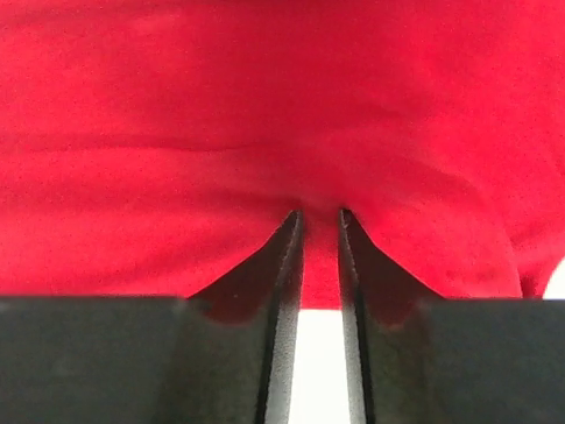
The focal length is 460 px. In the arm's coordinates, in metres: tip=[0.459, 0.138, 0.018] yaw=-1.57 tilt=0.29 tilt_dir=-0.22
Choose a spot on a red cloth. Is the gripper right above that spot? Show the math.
Red cloth: at (196, 57)
Where the gripper would land: (320, 217)
Gap right in the picture ≈ -0.033 m
Gap up in the picture ≈ 0.052 m
Picture right, in the arm's axes = (cos(yaw), sin(yaw)) = (cos(-1.57), sin(-1.57)) = (0.001, -1.000)
Picture up, in the arm's axes = (-sin(yaw), cos(yaw)) = (1.000, 0.001)
Move = gap right × picture right + gap up × picture up = -0.033 × (0.001, -1.000) + 0.052 × (1.000, 0.001) = (0.052, 0.033) m
New position = tip + move = (0.459, 0.138) + (0.052, 0.033) = (0.511, 0.171) m
Length of the move = √(0.052² + 0.033²) = 0.062 m
Lined up (within 0.02 m)? 0.062 ≥ 0.02, so no
